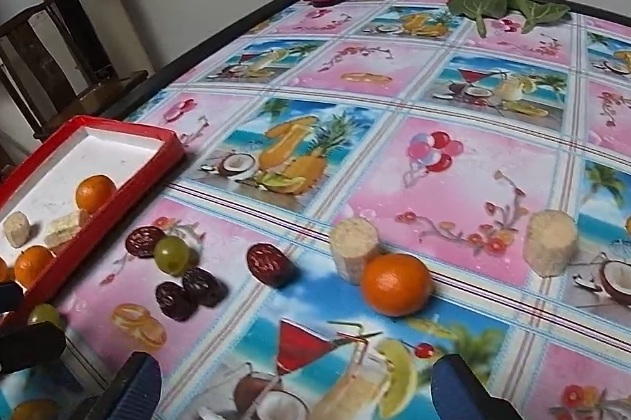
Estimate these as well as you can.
- The green grape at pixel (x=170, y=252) stays put; if you carried the orange at pixel (x=396, y=282) there, would you move it right or left across the image?
- left
- is the orange at pixel (x=396, y=282) less than 57 mm across
- yes
